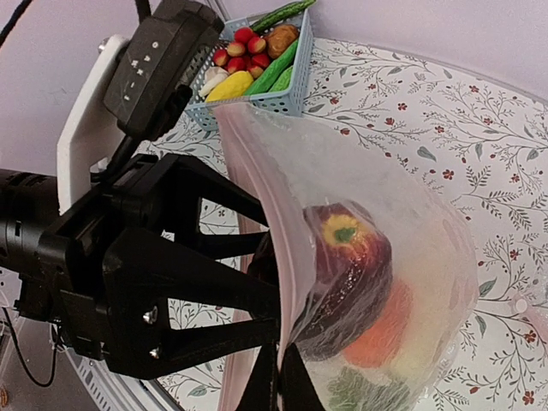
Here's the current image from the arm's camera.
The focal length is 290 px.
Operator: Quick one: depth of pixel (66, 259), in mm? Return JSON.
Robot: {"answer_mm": 78}
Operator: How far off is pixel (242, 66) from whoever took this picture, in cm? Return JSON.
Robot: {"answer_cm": 53.4}
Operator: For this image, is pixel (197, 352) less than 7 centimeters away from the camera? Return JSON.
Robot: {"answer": false}
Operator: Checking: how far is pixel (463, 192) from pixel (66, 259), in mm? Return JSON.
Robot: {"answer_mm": 415}
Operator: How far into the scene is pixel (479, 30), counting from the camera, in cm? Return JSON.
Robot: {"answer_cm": 35.4}
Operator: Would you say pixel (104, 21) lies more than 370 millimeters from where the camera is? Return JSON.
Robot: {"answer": true}
